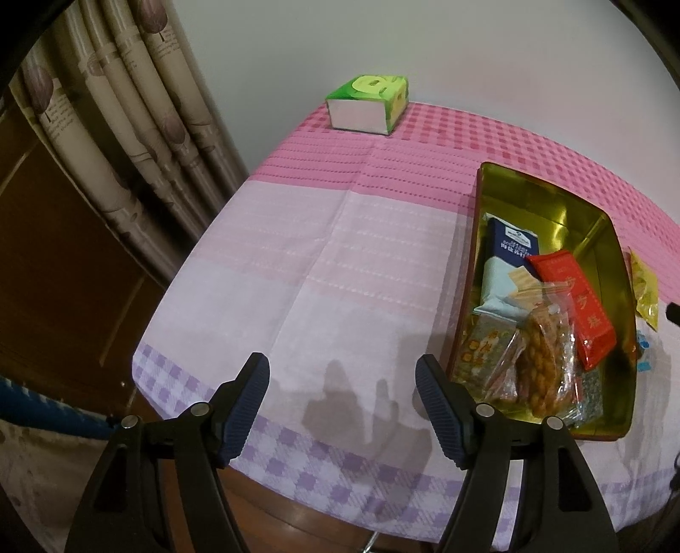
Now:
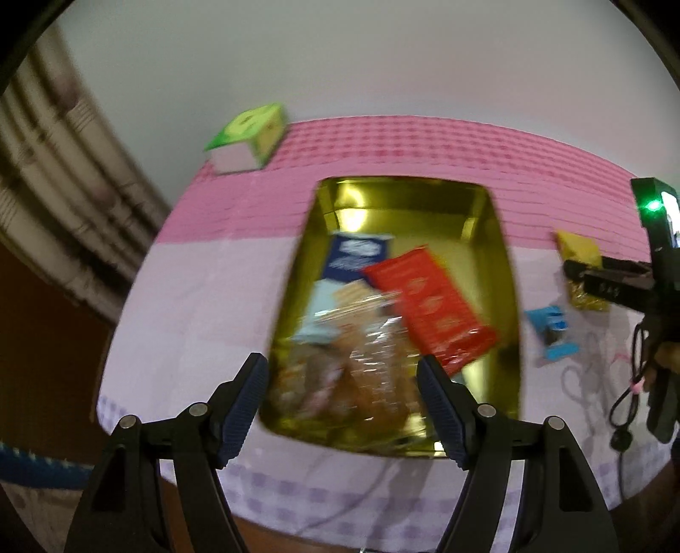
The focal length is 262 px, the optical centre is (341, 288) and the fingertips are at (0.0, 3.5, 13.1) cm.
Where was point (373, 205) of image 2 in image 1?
[511, 200]
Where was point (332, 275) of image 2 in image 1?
[503, 255]
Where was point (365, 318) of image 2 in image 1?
[546, 302]
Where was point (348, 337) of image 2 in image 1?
[538, 317]
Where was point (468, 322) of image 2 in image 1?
[604, 323]
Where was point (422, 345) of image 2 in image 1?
[578, 335]
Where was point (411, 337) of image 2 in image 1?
[574, 327]
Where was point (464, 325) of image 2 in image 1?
[602, 325]
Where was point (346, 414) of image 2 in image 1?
[521, 395]
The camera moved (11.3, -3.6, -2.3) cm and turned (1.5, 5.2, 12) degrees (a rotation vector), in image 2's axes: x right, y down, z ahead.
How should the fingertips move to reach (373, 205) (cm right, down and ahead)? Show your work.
Same point in image 1: (511, 200)
Lens distortion: too large to triangulate
Depth by eye ~ 27.8 cm
Right of the camera ~ 3.6 cm
Down from the camera ~ -9.2 cm
From the fingertips = (right, down, depth) - fingertips = (3.6, -9.2, 27.8) - (0.0, 3.5, 13.1) = (3.6, -12.7, 14.7) cm
Between the fingers? no
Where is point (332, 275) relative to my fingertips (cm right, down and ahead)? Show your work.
Same point in image 1: (503, 255)
Lens distortion: too large to triangulate
Depth by eye ~ 21.7 cm
Right of the camera = (x - centre x) * depth / focal length = (332 - 341) * 21.7 / 262 = -0.7 cm
Down from the camera = (y - centre y) * depth / focal length = (275 - 288) * 21.7 / 262 = -1.1 cm
From the fingertips = (right, down, depth) - fingertips = (-0.7, -1.1, 21.7) - (0.0, 3.5, 13.1) = (-0.7, -4.6, 8.6) cm
Between the fingers? no
